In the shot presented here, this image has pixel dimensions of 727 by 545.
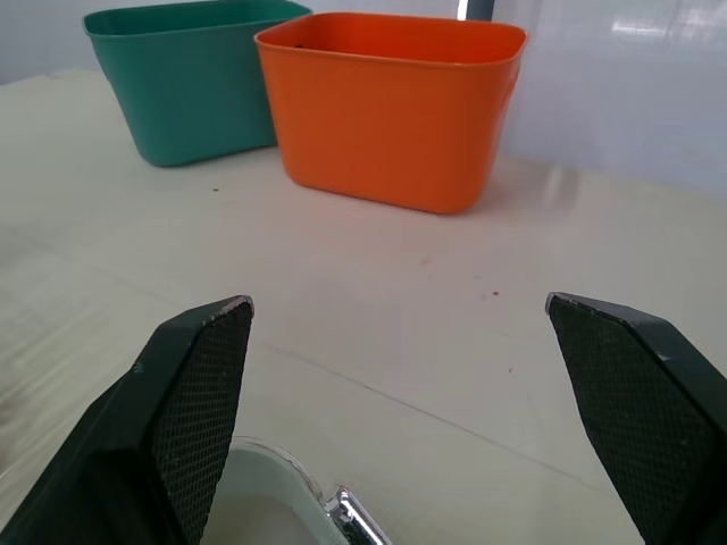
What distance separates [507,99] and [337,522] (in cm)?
37.4

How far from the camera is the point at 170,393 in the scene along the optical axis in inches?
2.43

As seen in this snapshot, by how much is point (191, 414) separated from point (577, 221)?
0.43 meters

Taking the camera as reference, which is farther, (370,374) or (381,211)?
(381,211)

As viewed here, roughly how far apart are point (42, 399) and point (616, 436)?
0.33 m

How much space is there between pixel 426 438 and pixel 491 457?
37 millimetres

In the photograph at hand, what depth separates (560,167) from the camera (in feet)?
1.70

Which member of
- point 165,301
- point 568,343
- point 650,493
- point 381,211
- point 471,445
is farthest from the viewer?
point 381,211

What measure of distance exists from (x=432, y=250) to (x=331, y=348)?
0.461ft

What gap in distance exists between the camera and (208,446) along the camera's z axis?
7.3 cm

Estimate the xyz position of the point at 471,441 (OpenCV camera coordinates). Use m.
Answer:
(0.062, 0.095, 0.251)

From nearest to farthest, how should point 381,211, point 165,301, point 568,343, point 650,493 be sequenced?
1. point 650,493
2. point 568,343
3. point 165,301
4. point 381,211

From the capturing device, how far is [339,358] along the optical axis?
30.1cm

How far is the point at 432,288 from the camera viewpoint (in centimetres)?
35.5

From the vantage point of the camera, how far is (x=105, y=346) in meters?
0.31

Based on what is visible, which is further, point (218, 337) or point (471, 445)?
point (471, 445)

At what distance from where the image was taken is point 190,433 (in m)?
0.07

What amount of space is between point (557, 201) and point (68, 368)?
1.492 feet

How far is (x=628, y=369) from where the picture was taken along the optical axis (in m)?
0.07

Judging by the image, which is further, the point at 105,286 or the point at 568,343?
the point at 105,286

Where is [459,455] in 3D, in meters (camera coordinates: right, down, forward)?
(0.053, 0.101, 0.244)

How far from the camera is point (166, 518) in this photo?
61mm

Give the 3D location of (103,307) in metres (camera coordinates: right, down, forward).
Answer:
(-0.205, 0.026, 0.346)
